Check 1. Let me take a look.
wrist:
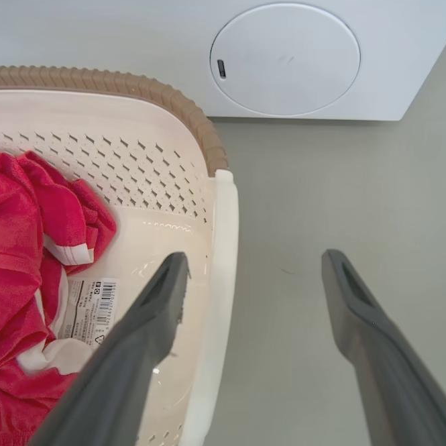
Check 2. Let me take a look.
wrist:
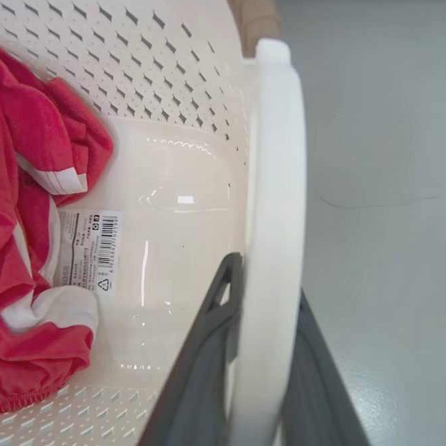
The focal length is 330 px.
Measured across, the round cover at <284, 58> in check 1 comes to 12 centimetres.
